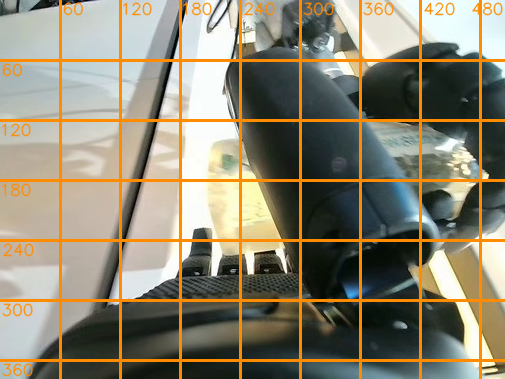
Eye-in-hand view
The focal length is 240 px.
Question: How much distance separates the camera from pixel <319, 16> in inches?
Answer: 7.2 inches.

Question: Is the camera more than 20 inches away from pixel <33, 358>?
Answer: No.

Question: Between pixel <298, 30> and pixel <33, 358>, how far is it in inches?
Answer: 13.7 inches.

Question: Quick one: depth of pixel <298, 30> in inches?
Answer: 7.3 inches.

